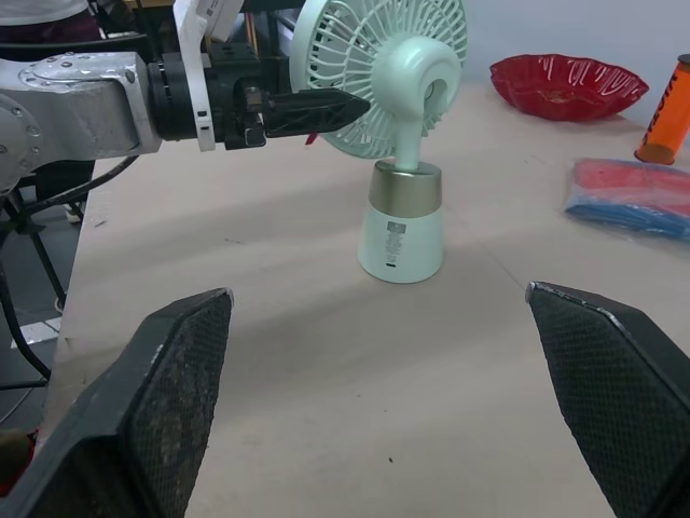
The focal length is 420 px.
Q1. How much extra distance from the camera does the point at x=670, y=260 have compared with the point at x=268, y=502? Roughly is fine. Don't use digits.
A1. Fifteen centimetres

Q2. In terms of distance to the camera, which is greater: the point at x=302, y=84 or the point at x=254, y=489?
A2. The point at x=302, y=84

Q3. Estimate the distance from the camera to the point at x=306, y=84. Roughly is fine. Don't use digits.
A3. Twenty-nine centimetres

Q4. Would you say the point at x=413, y=18 sits under 12 centimetres away from the camera? True or false?
A4. False

Q5. How far does the camera sit from the point at x=261, y=66? Roughly is fine. Don't use digits.
A5. Twenty-seven centimetres

